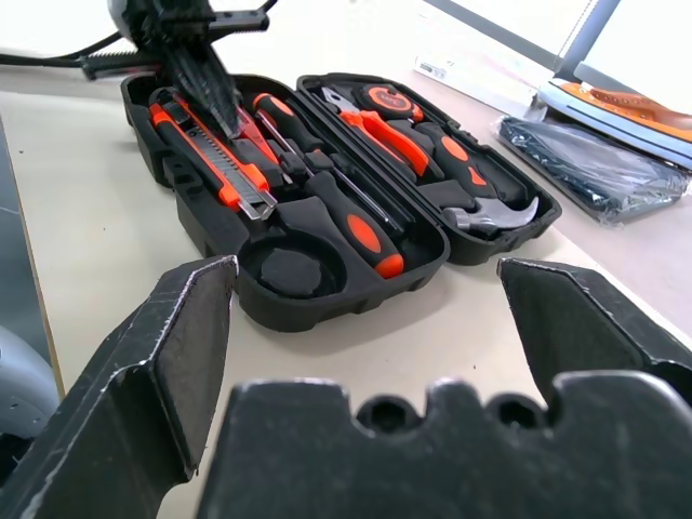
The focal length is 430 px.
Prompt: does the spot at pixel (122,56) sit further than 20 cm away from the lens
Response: yes

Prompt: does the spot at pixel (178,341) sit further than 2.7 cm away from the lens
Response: yes

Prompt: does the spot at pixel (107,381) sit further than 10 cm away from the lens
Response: no

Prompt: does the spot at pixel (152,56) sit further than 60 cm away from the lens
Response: no

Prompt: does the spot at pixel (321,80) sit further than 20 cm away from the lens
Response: yes

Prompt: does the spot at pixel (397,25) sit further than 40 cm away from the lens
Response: yes

